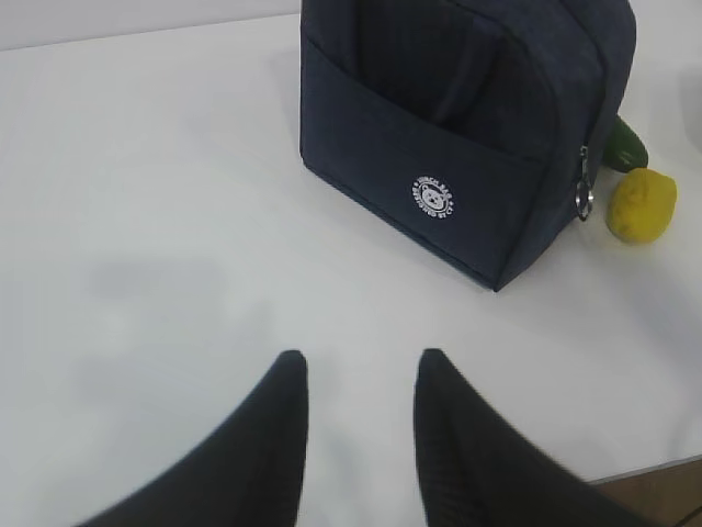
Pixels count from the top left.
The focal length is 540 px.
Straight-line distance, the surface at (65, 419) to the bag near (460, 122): thirty-one centimetres.
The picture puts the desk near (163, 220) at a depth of forty-five centimetres.
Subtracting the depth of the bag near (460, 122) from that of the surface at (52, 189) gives fifteen centimetres.
